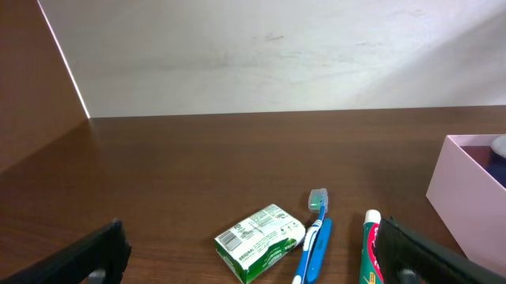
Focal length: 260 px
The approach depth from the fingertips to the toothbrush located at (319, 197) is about 19.5 cm.
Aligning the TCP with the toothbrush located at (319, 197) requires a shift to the right.
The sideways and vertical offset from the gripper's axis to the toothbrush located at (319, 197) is 8.4 cm to the right and 13.7 cm down.
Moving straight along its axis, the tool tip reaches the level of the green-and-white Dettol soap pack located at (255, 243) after 11.4 cm.
